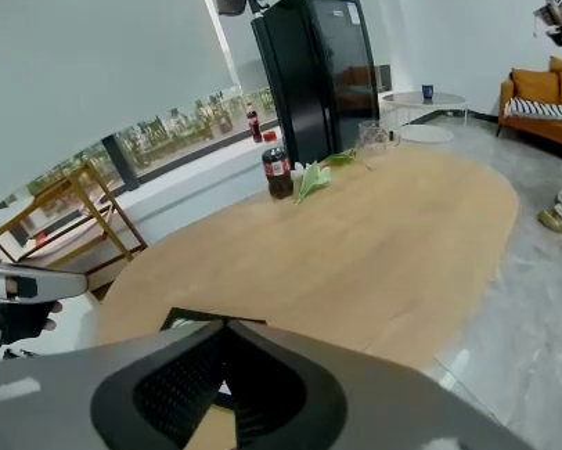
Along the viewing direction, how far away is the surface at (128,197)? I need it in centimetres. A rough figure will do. Roughly 95 centimetres.
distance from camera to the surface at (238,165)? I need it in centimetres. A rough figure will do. It's 109 centimetres away.
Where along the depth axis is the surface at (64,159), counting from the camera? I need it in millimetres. Maybe 702 millimetres.
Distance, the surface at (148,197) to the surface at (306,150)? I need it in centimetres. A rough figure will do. That's roughly 80 centimetres.
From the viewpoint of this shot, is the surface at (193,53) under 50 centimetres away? no
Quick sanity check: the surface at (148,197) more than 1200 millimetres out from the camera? no
